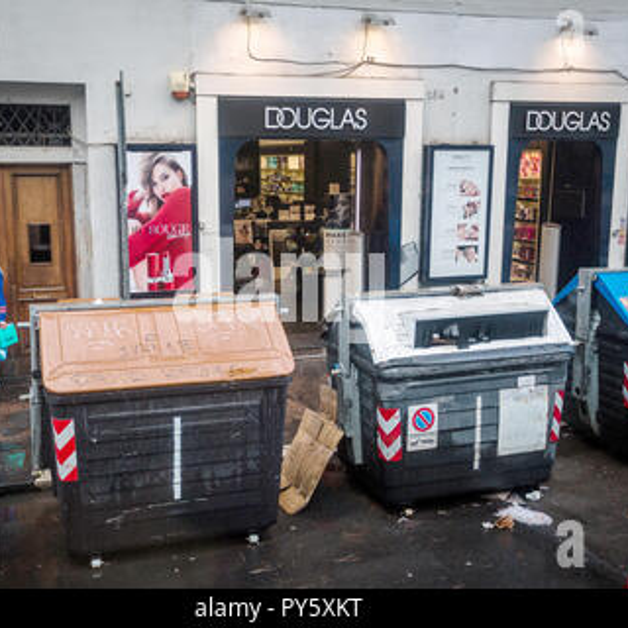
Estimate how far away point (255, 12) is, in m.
9.516
